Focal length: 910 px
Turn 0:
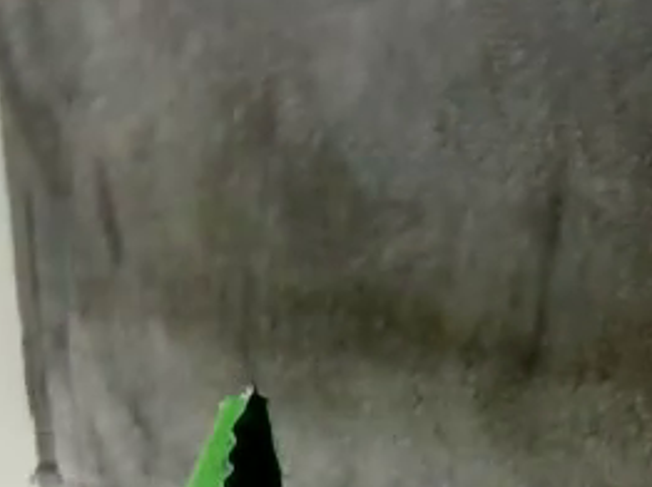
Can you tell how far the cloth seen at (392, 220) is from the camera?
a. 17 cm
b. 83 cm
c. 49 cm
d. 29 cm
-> a
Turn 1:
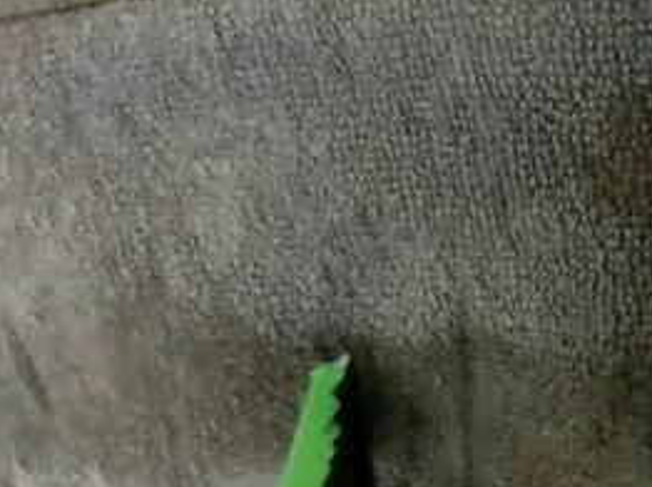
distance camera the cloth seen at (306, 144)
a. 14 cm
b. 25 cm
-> a
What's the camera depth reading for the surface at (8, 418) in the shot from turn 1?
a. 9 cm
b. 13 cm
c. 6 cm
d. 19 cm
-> d
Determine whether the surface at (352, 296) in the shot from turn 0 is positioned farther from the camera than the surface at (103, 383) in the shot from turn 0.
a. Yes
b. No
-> b
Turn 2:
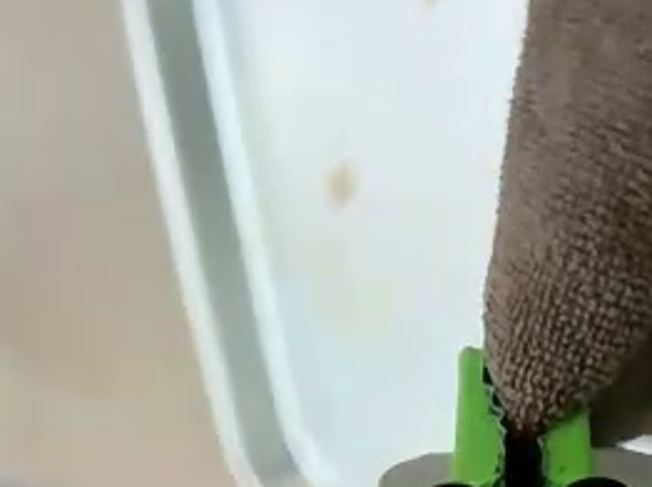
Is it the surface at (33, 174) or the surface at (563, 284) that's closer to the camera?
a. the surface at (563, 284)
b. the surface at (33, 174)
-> a
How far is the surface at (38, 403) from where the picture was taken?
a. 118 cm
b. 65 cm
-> b
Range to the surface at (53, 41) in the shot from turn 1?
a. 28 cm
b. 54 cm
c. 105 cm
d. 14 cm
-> d
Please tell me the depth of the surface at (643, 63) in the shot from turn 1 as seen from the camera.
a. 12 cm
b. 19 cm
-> a
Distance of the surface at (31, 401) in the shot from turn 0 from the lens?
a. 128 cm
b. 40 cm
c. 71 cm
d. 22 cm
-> d
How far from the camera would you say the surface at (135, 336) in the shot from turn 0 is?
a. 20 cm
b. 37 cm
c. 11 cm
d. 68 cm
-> a
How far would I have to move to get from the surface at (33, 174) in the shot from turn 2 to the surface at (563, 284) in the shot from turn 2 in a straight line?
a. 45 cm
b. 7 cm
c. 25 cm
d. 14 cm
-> a
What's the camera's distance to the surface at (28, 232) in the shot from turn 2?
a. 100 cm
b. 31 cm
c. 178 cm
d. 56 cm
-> d
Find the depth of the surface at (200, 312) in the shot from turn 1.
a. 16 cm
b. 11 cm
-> a
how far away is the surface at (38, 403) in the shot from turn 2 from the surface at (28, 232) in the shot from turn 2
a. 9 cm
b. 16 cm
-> b
